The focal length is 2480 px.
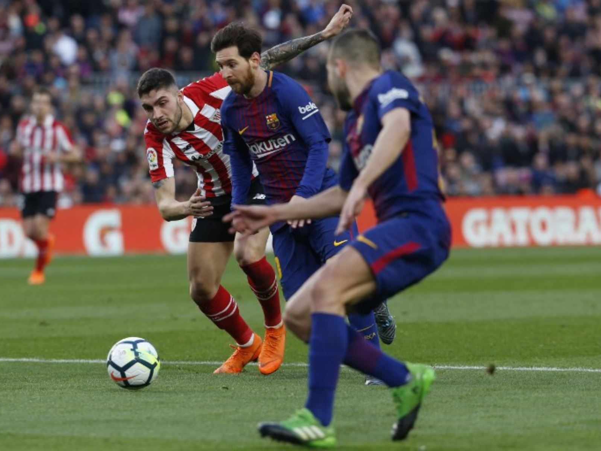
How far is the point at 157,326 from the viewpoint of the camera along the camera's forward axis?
24768mm

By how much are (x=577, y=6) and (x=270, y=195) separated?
49941 mm

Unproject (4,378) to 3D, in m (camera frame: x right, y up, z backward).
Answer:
(-2.05, -1.06, -17.16)

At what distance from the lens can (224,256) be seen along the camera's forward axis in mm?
18501

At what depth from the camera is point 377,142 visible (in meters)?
11.5

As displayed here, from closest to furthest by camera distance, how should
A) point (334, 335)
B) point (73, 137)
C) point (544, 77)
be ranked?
1. point (334, 335)
2. point (73, 137)
3. point (544, 77)

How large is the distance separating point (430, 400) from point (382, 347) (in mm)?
7032

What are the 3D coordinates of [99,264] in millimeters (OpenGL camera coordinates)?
(-3670, -704, -45289)

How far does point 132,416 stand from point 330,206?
1803 millimetres

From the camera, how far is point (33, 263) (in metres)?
46.5

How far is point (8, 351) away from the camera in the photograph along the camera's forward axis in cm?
2075

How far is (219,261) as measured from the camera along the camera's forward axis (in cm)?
1830

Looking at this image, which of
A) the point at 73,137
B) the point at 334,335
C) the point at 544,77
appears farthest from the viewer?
the point at 544,77

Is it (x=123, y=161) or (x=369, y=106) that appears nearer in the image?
(x=369, y=106)

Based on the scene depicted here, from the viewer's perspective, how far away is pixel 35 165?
37.2 m

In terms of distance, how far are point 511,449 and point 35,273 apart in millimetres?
26633

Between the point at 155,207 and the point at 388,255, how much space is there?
123 feet

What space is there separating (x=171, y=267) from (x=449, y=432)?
3101cm

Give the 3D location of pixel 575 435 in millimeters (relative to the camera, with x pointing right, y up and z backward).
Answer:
(1308, -998, -11787)

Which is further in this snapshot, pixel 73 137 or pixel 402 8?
pixel 402 8

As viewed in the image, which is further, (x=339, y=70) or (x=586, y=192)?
(x=586, y=192)

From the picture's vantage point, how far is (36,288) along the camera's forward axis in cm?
3507

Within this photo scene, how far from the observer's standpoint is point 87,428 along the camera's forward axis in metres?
12.5
